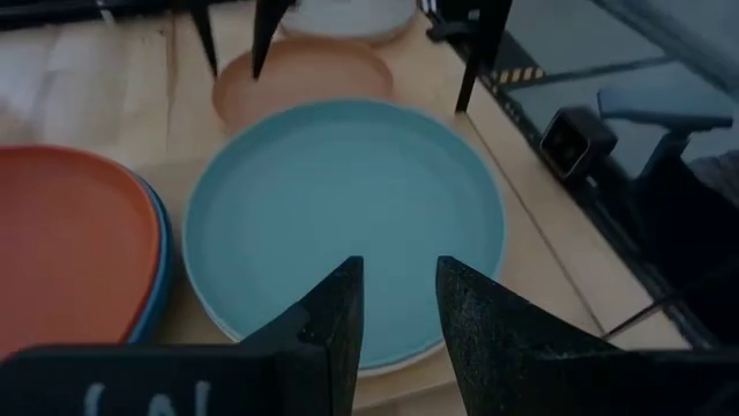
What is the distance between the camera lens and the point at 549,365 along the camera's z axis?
5.3 cm

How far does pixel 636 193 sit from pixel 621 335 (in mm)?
129

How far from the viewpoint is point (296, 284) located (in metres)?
0.23

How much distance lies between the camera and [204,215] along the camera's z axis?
0.751 ft

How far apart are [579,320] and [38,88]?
1.885 ft

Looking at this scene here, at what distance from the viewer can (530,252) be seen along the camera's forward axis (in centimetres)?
24.0

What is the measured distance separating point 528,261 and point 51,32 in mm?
651

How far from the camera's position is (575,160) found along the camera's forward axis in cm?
31.6

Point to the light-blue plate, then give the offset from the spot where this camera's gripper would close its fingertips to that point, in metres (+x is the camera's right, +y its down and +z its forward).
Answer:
(346, 208), offset (-0.028, -0.021, 0.152)

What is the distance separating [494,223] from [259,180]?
0.515 ft

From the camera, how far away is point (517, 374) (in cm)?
6.1

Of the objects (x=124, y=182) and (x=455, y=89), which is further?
(x=455, y=89)

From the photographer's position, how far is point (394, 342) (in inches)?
7.84

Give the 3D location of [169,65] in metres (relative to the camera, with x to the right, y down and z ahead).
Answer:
(-0.248, -0.179, 0.453)

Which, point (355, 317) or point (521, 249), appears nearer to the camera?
point (355, 317)

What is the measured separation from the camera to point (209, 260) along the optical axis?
21.9 centimetres

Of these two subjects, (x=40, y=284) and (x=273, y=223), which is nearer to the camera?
(x=40, y=284)

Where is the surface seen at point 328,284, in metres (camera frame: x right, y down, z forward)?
(-0.010, 0.017, 0.085)
